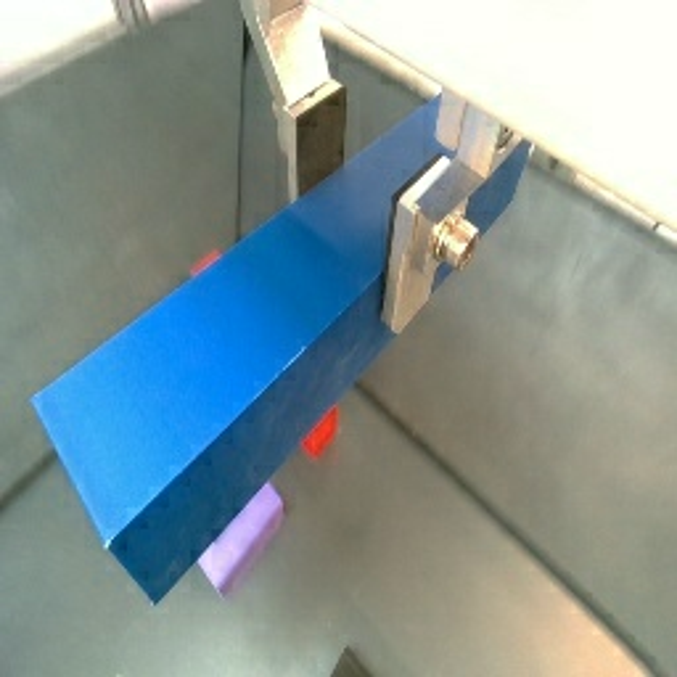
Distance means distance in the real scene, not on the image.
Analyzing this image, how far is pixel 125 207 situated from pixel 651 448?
1.569 feet

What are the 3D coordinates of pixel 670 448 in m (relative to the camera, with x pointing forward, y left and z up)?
(0.308, -0.255, -0.060)

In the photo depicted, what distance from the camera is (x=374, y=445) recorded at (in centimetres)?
38.7

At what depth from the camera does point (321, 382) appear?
0.460 ft

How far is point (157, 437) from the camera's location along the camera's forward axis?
10.7 centimetres

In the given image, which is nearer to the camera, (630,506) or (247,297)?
(247,297)

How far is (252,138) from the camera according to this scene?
1.511 feet

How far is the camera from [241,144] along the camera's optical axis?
46.8 cm

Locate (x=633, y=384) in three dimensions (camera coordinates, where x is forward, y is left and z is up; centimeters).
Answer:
(31.9, -23.5, -2.5)

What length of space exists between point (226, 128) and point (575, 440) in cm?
41.2

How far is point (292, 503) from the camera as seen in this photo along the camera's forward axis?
36.1 cm

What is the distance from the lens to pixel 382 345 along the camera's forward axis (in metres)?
0.17

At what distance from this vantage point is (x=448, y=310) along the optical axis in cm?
37.5

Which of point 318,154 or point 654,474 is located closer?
point 318,154

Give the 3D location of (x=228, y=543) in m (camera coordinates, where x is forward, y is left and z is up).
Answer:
(0.314, 0.078, -0.115)

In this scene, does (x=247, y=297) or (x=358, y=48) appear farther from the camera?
(x=358, y=48)

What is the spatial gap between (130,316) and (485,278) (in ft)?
1.10

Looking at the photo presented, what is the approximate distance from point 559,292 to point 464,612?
20.9cm

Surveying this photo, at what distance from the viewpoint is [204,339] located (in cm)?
12.2

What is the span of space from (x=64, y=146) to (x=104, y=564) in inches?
10.77

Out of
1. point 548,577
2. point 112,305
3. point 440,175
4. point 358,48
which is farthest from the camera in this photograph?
point 358,48

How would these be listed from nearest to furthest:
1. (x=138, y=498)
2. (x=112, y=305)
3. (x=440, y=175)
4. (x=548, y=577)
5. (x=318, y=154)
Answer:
(x=138, y=498) < (x=440, y=175) < (x=318, y=154) < (x=548, y=577) < (x=112, y=305)

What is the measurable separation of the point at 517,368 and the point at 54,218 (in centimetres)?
41.5
